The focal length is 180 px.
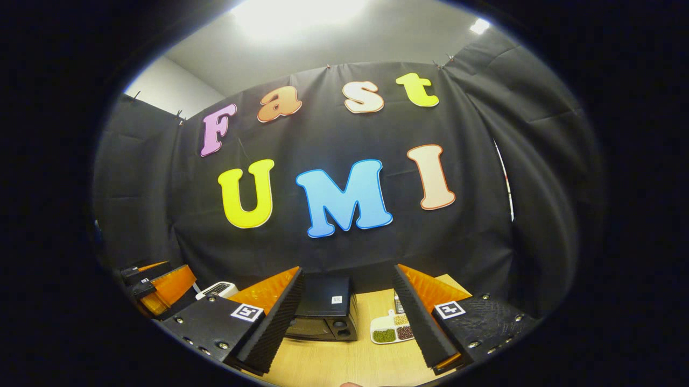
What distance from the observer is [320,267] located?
0.683 m

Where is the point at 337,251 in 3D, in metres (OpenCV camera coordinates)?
(-0.033, 0.253, 0.678)

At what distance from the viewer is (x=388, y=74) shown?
64.8cm

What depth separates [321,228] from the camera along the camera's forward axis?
2.209 feet

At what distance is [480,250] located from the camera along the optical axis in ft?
1.969

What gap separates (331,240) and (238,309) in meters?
0.632

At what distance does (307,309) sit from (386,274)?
412 millimetres

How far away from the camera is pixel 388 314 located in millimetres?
477

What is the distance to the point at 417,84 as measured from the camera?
0.629m

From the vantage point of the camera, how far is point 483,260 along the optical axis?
1.912 feet

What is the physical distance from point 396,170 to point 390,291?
0.604 meters

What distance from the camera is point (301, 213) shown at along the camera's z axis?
67.6 centimetres

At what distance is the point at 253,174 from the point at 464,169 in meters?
0.923

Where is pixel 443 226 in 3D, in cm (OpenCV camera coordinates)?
(41.7, 14.2, 64.2)

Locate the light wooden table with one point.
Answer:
(344,360)
